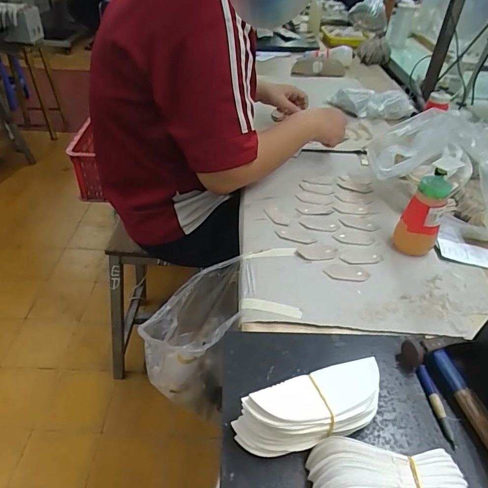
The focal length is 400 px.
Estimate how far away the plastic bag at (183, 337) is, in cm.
68.5
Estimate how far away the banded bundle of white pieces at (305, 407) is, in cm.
38.9
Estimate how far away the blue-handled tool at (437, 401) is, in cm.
42.8
